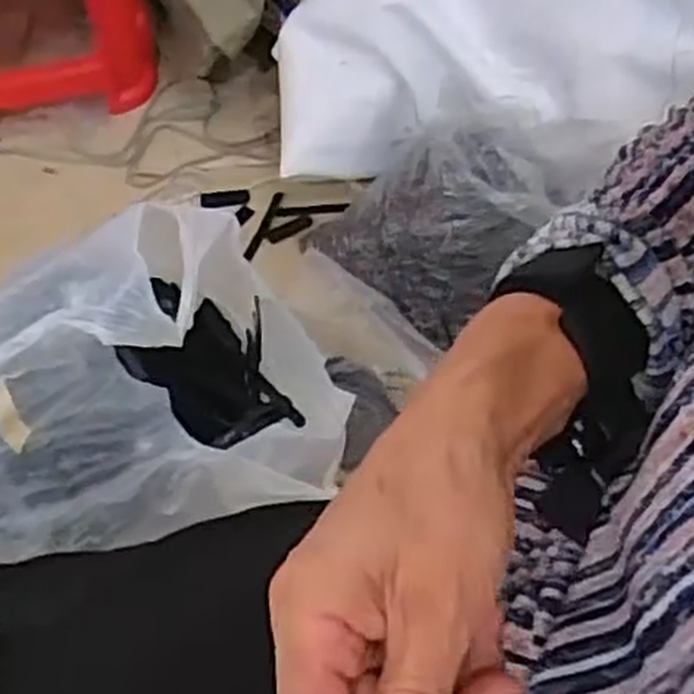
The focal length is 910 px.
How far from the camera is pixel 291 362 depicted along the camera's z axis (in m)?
0.781

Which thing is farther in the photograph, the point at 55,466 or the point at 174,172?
the point at 174,172

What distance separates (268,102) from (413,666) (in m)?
0.972

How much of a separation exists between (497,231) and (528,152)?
8.3 centimetres

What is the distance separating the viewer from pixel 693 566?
258mm

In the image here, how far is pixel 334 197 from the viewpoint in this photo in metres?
1.050

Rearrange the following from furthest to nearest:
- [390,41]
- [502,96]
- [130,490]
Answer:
[390,41], [502,96], [130,490]

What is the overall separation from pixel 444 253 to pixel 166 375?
279 mm

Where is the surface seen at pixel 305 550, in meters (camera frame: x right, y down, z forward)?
(-0.013, 0.056, 0.266)

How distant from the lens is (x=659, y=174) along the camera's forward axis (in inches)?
14.26

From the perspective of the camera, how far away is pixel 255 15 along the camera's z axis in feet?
3.344

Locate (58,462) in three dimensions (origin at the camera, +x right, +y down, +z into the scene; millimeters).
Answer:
(-209, 83, 650)

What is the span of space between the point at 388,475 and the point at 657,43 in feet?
2.355

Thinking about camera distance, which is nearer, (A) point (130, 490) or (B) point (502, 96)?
(A) point (130, 490)

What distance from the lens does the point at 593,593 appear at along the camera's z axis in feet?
1.069

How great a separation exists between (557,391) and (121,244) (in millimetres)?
428

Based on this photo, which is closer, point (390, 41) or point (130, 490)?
point (130, 490)

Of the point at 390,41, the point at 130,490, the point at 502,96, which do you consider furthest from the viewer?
the point at 390,41

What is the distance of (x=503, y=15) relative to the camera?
36.31 inches

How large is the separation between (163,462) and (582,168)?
0.448 m

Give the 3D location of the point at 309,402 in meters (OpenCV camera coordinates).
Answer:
(-0.034, 0.045, 0.787)

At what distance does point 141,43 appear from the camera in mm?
1054

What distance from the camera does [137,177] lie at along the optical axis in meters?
1.033
